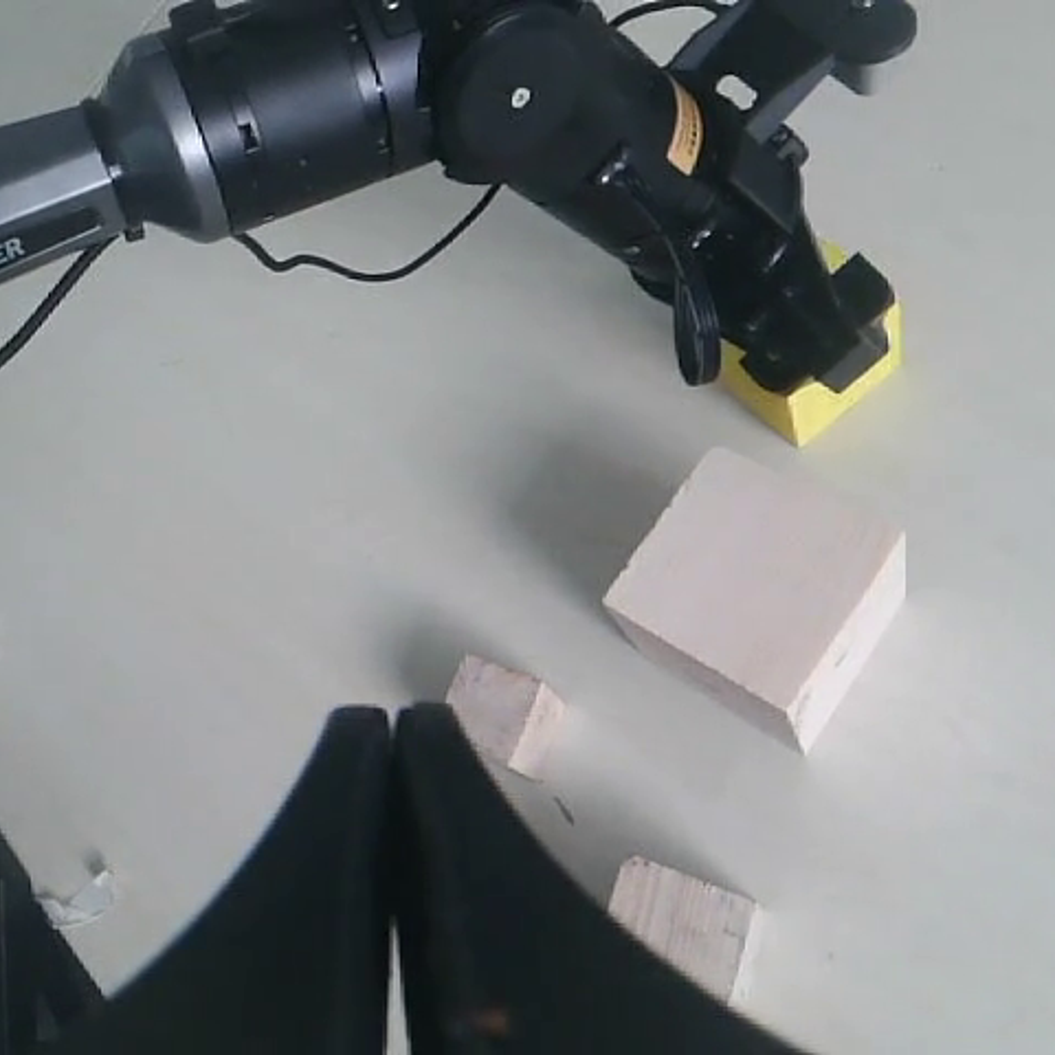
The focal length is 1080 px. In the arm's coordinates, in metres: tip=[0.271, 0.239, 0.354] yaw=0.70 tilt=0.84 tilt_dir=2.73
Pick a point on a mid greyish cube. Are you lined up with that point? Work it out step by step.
Mid greyish cube: pixel (686, 924)
Going straight down, the gripper lands at: (779, 891)
Offset right in the picture ≈ -0.029 m
Offset up in the picture ≈ -0.012 m
Picture right, in the arm's axes = (cos(yaw), sin(yaw)) = (cos(0.70), sin(0.70)) = (0.765, 0.644)
Picture up, in the arm's axes = (-sin(yaw), cos(yaw)) = (-0.644, 0.765)
Move = offset right * picture right + offset up * picture up = -0.029 * (0.765, 0.644) + (-0.012) * (-0.644, 0.765) = (-0.014, -0.028) m
Target = tip + move = (0.271, 0.239) + (-0.014, -0.028) = (0.257, 0.211) m
Distance to move = sqrt((-0.014)^2 + (-0.028)^2) = 0.031 m
Lined up (within 0.02 m)? 0.031 >= 0.02, so no
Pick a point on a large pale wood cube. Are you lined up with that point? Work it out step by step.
Large pale wood cube: pixel (754, 592)
Going straight down, the gripper lands at: (779, 891)
Offset right in the picture ≈ 0.012 m, after correcting for the viewing angle (in raw pixels, the point is left of the landing spot)
Offset up in the picture ≈ 0.103 m
Picture right, in the arm's axes = (cos(yaw), sin(yaw)) = (cos(0.70), sin(0.70)) = (0.765, 0.644)
Picture up, in the arm's axes = (-sin(yaw), cos(yaw)) = (-0.644, 0.765)
Move = offset right * picture right + offset up * picture up = 0.012 * (0.765, 0.644) + 0.103 * (-0.644, 0.765) = (-0.057, 0.087) m
Target = tip + move = (0.271, 0.239) + (-0.057, 0.087) = (0.214, 0.326) m
Distance to move = sqrt((-0.057)^2 + 0.087^2) = 0.104 m
Lined up (within 0.02 m)? 0.104 >= 0.02, so no
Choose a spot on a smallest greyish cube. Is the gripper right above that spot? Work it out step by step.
Smallest greyish cube: pixel (506, 711)
Going straight down, the gripper lands at: (779, 891)
Offset right in the picture ≈ -0.101 m
Offset up in the picture ≈ 0.072 m
Picture right, in the arm's axes = (cos(yaw), sin(yaw)) = (cos(0.70), sin(0.70)) = (0.765, 0.644)
Picture up, in the arm's axes = (-sin(yaw), cos(yaw)) = (-0.644, 0.765)
Move = offset right * picture right + offset up * picture up = -0.101 * (0.765, 0.644) + 0.072 * (-0.644, 0.765) = (-0.124, -0.010) m
Target = tip + move = (0.271, 0.239) + (-0.124, -0.010) = (0.147, 0.229) m
Distance to move = sqrt((-0.124)^2 + (-0.010)^2) = 0.124 m
Lined up (within 0.02 m)? 0.124 >= 0.02, so no
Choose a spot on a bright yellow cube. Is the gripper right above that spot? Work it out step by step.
Bright yellow cube: pixel (825, 390)
Going straight down, the gripper lands at: (779, 891)
Offset right in the picture ≈ 0.046 m
Offset up in the picture ≈ 0.206 m
Picture right, in the arm's axes = (cos(yaw), sin(yaw)) = (cos(0.70), sin(0.70)) = (0.765, 0.644)
Picture up, in the arm's axes = (-sin(yaw), cos(yaw)) = (-0.644, 0.765)
Move = offset right * picture right + offset up * picture up = 0.046 * (0.765, 0.644) + 0.206 * (-0.644, 0.765) = (-0.097, 0.187) m
Target = tip + move = (0.271, 0.239) + (-0.097, 0.187) = (0.174, 0.426) m
Distance to move = sqrt((-0.097)^2 + 0.187^2) = 0.211 m
Lined up (within 0.02 m)? 0.211 >= 0.02, so no
